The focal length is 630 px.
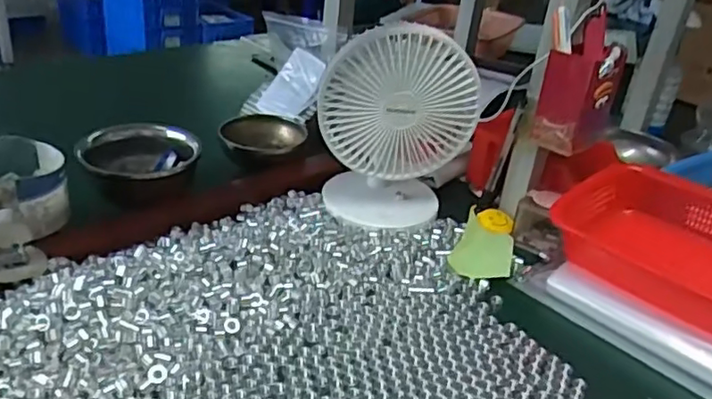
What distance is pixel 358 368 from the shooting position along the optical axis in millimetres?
500

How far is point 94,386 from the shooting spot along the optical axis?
450 mm

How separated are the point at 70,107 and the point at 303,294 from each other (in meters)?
2.262

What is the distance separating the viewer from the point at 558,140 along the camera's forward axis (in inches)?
24.52

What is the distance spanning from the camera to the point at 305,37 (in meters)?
0.865

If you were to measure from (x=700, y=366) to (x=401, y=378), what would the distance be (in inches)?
10.03

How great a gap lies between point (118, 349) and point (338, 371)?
0.552 feet

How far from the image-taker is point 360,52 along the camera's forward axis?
60.4 centimetres

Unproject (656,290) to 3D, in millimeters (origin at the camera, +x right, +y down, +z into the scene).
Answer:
(265, 81, 554)

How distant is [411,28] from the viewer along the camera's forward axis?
1.955ft

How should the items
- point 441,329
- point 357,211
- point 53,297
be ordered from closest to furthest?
point 53,297 → point 441,329 → point 357,211

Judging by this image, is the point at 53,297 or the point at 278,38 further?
the point at 278,38

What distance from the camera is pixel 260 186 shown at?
30.79 inches

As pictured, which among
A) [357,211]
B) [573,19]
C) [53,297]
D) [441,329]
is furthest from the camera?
[357,211]

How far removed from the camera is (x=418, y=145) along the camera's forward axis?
676mm

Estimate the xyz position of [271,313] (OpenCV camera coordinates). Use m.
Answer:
(-0.073, 0.098, 0.541)

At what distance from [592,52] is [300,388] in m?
0.440

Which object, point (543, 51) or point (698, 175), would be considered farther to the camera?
point (698, 175)

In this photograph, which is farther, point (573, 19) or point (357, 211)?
point (357, 211)

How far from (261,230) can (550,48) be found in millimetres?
335

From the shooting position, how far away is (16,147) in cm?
60.4

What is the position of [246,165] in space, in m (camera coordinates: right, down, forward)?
(-0.135, -0.042, 0.776)

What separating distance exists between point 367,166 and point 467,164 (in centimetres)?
19.0
